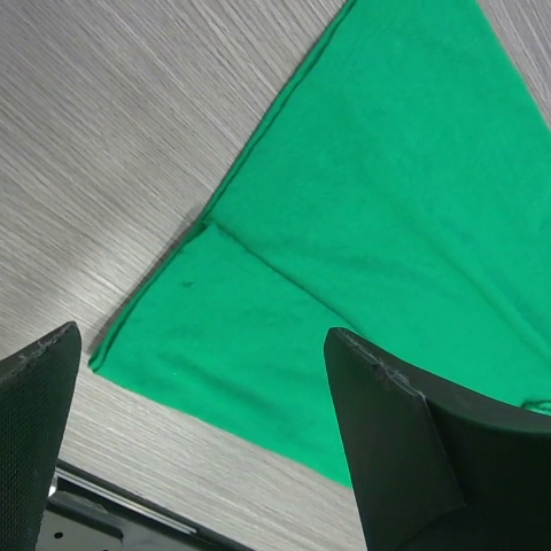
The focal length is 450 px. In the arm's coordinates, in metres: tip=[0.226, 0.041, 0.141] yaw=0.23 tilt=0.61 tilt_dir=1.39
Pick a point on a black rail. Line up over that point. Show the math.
Black rail: at (111, 517)
Where the gripper would land: (147, 241)
Gap right in the image ≈ -0.034 m
Gap up in the image ≈ -0.209 m
Image right, in the arm's axes = (cos(yaw), sin(yaw)) = (cos(0.23), sin(0.23)) = (0.974, 0.228)
Image up, in the arm's axes = (-sin(yaw), cos(yaw)) = (-0.228, 0.974)
Move = gap right × image right + gap up × image up = -0.034 × (0.974, 0.228) + (-0.209) × (-0.228, 0.974) = (0.015, -0.211) m
New position = tip + move = (0.226, 0.041) + (0.015, -0.211) = (0.241, -0.170) m
Distance to move = √(0.015² + (-0.211)²) = 0.212 m
Lined up before the move (within 0.02 m)? 0.212 ≥ 0.02, so no
